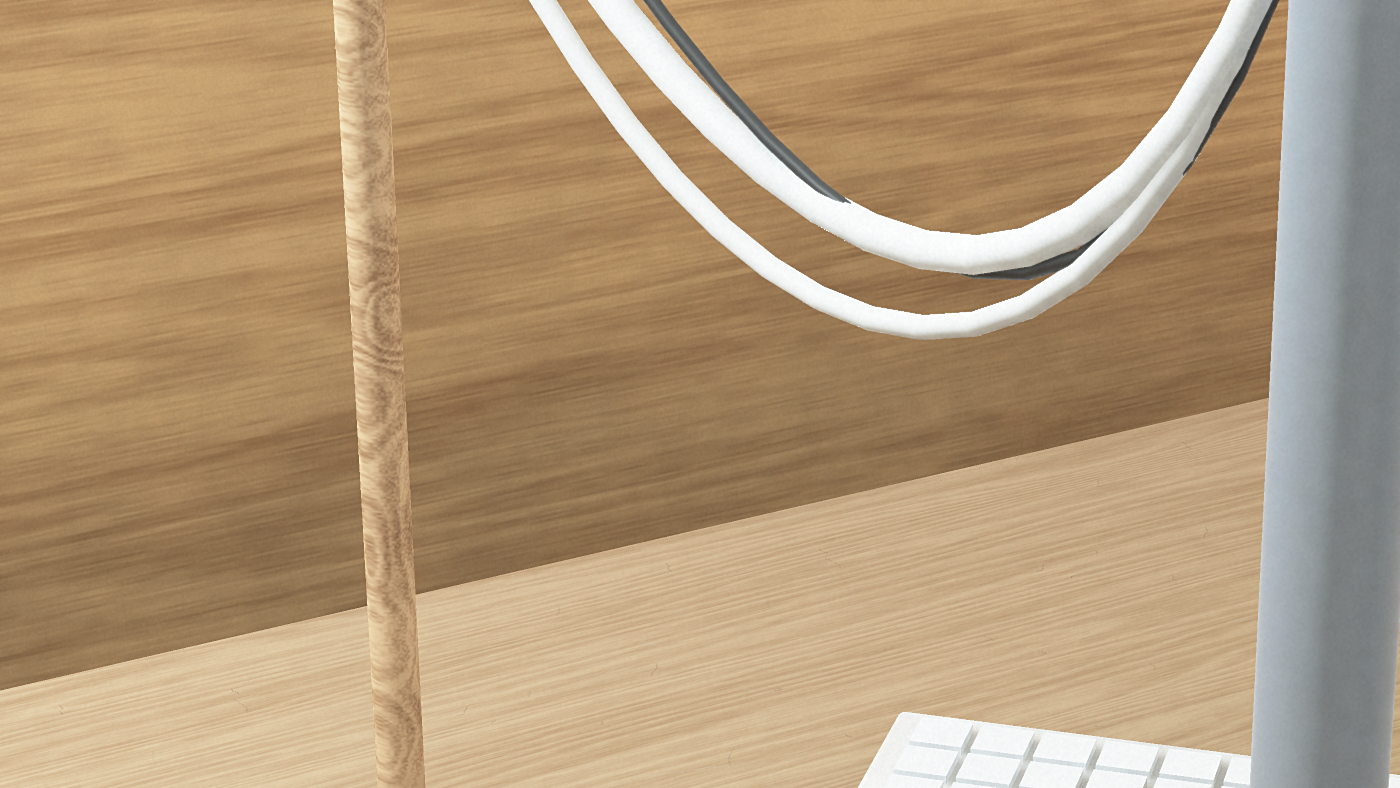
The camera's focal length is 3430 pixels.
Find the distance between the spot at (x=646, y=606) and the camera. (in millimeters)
Close to 1164 mm.

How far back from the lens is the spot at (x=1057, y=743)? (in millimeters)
Around 1031 mm.

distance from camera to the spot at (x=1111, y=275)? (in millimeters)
1412 mm or so.

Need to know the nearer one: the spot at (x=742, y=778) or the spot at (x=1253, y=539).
The spot at (x=742, y=778), by the look of it.

